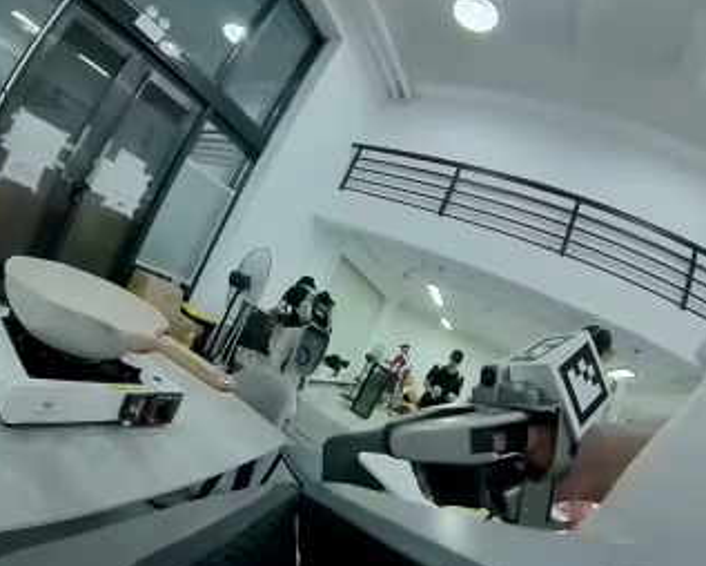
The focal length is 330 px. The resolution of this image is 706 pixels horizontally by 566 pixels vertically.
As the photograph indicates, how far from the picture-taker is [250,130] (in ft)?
11.971

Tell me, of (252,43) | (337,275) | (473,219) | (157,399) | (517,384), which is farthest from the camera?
(337,275)

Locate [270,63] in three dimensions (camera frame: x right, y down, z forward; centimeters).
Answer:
(-90.9, -270.2, 370.5)

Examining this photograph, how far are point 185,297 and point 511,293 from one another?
395.6 cm

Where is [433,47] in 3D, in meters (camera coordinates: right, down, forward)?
(1.143, -3.134, 4.134)

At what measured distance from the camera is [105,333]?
39.3 cm

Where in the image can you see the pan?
(76, 301)

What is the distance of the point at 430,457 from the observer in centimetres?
22.0

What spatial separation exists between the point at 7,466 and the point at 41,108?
2977mm

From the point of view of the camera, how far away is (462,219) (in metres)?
4.163

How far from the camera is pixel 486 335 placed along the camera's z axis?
6.162m

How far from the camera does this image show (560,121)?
406.8cm

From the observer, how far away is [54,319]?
0.357m

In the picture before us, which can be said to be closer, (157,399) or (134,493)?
(134,493)

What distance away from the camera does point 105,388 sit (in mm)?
422

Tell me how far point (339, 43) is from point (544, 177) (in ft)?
10.005

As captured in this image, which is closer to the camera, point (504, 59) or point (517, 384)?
point (517, 384)

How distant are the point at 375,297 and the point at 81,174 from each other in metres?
5.524
